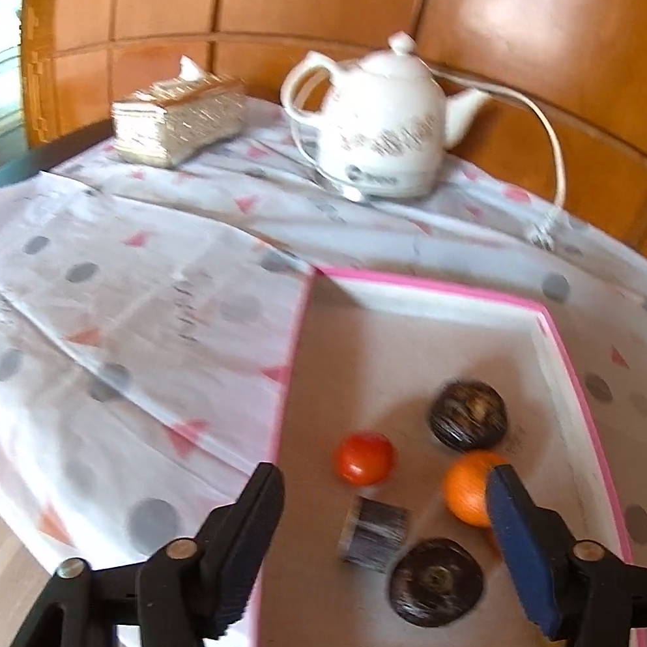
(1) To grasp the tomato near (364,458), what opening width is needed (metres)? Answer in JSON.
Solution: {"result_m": 0.03}
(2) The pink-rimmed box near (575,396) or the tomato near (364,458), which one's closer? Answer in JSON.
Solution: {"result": "tomato"}
